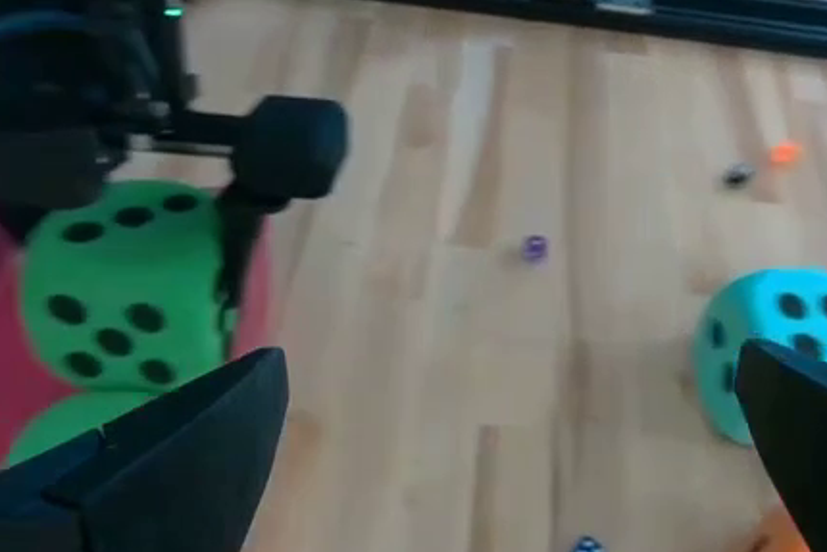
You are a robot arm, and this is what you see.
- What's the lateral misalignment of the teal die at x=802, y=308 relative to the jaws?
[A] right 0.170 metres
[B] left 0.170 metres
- [A] right 0.170 metres
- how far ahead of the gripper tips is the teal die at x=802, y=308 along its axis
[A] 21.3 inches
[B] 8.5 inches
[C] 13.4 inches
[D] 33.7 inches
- [B] 8.5 inches
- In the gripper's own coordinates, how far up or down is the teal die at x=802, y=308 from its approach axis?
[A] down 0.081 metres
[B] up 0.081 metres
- [A] down 0.081 metres
